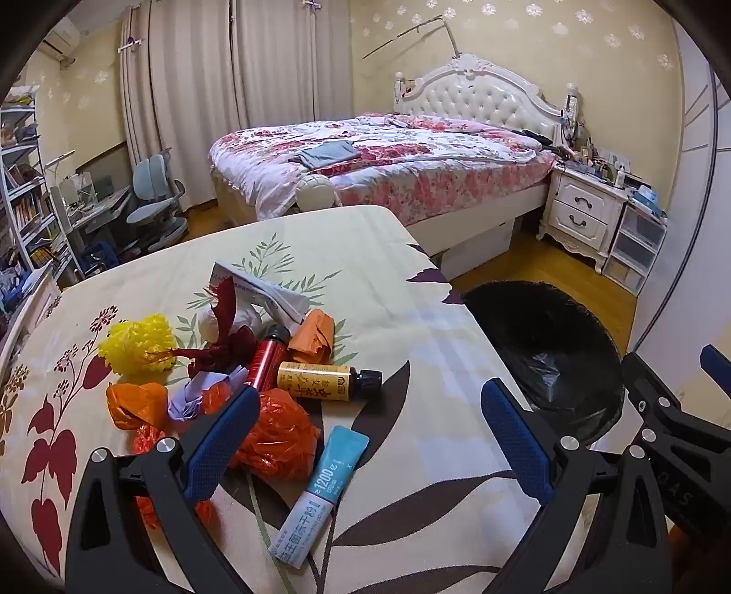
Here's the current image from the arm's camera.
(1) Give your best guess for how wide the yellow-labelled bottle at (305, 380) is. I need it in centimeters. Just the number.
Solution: 2.3
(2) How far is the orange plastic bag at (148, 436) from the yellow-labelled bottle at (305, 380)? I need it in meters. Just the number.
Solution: 0.119
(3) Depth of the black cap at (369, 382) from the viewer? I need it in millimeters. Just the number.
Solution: 176
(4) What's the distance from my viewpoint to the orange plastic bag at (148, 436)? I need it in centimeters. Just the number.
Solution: 12.7
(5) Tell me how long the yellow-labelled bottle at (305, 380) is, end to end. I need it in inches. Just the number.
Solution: 2.7
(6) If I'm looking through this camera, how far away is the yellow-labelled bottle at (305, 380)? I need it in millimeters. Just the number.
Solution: 174
